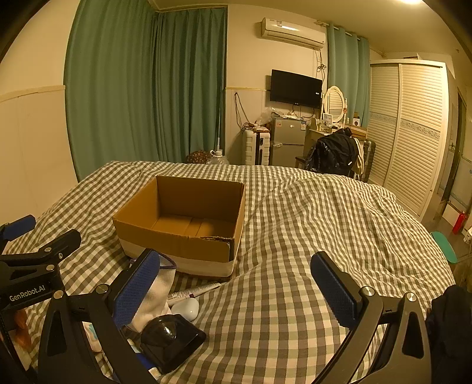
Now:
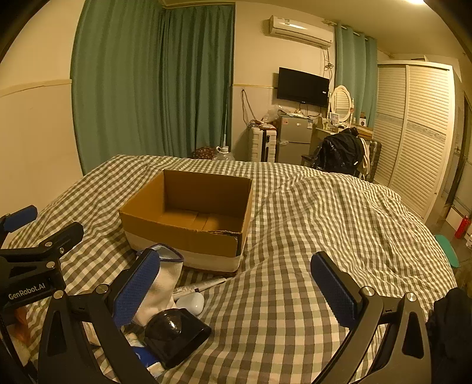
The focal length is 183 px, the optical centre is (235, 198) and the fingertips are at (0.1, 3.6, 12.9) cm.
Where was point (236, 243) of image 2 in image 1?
[228, 248]
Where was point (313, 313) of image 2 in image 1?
[306, 317]
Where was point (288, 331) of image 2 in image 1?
[281, 336]
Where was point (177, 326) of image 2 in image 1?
[172, 332]
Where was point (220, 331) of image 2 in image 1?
[214, 336]
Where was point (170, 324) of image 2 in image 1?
[165, 330]
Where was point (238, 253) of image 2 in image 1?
[231, 258]
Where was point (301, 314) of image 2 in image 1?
[295, 318]
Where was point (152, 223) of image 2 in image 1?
[145, 230]
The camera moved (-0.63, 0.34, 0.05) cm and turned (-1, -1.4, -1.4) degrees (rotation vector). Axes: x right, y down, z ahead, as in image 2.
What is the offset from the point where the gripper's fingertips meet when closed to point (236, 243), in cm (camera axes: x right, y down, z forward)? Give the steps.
Same point in image 1: (228, 248)
Lens distortion: small
With the camera's turn undone = (228, 248) rotated by (1, 1.4, 1.4) degrees = (231, 244)
Shift in x = 231 - 236 = -5 px, too small to triangulate
Depth by eye ≈ 25.4 cm
Right of the camera ≈ 0.0 cm
Down from the camera ≈ 6.4 cm
Offset = (right, down, depth) - fingertips = (0.0, 6.4, 25.4) - (0.1, 3.6, 12.9) = (-0.1, 2.8, 12.5) cm
Between the fingers? no
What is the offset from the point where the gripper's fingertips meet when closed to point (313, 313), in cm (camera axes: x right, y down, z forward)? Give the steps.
Same point in image 1: (306, 317)
Lens distortion: too large to triangulate
Depth by eye ≈ 14.8 cm
Right of the camera ≈ 8.0 cm
Down from the camera ≈ 11.8 cm
Offset = (right, down, depth) - fingertips = (8.0, 11.8, 14.8) - (0.1, 3.6, 12.9) = (7.9, 8.2, 1.9) cm
Between the fingers? no
